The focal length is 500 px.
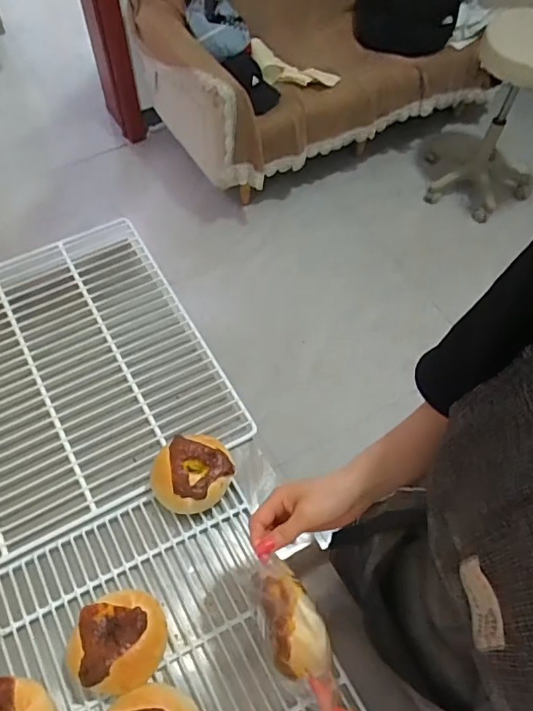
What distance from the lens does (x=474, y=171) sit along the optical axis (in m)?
1.786

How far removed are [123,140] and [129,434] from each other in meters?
1.727

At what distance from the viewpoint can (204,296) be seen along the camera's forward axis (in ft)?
5.351

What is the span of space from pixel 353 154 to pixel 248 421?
1.440m

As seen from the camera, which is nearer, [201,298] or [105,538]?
[105,538]

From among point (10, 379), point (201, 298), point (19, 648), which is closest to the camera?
point (19, 648)

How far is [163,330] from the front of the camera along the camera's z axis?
77.6 cm

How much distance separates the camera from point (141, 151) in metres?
1.993

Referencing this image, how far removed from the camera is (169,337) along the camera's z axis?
770 millimetres

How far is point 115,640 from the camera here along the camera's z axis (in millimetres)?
487

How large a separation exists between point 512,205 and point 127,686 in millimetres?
1806

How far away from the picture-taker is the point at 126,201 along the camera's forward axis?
1957 millimetres

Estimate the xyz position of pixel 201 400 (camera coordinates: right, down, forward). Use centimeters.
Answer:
(-9.5, 6.8, 71.5)

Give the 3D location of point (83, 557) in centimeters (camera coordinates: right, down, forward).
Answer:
(-22.8, 25.1, 57.6)

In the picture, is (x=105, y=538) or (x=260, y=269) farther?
(x=260, y=269)

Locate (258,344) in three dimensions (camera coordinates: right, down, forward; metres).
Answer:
(-0.030, -0.028, 1.615)

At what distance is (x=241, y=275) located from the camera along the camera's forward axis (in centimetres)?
170.4

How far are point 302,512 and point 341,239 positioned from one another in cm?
144.5

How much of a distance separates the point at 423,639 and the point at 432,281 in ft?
4.771

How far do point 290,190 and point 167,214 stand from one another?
45.2 cm

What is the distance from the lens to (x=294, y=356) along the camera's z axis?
1.617 m

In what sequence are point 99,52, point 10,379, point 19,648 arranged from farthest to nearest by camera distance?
point 99,52, point 10,379, point 19,648
